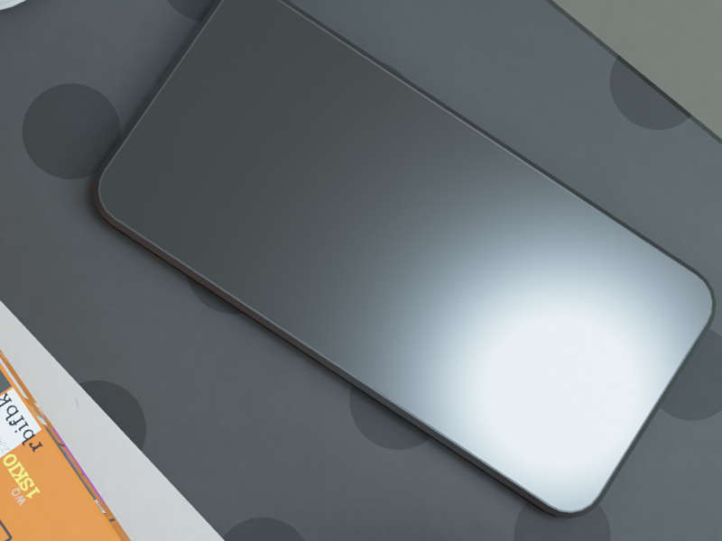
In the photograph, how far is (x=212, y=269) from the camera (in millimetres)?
486

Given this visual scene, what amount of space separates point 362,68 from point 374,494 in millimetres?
115

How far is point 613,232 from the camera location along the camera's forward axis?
49.6cm

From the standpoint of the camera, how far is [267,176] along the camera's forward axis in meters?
0.490

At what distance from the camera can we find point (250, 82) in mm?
493

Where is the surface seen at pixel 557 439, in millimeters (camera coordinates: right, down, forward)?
(52, 45, 488)

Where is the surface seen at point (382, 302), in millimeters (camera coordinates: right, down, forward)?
(6, 9, 489)

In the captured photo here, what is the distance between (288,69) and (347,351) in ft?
0.255

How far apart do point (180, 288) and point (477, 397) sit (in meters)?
0.085

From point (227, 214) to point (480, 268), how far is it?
69 mm

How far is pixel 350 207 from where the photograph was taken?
0.491 metres

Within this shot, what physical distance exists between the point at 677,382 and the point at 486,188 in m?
0.075

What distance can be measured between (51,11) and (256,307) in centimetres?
10.0

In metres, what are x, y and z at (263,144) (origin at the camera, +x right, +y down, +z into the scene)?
(-0.026, -0.034, 0.491)

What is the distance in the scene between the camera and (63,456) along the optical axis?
443 millimetres

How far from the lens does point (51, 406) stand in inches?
19.05

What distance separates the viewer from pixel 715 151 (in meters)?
0.510

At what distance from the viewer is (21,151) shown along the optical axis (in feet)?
1.621
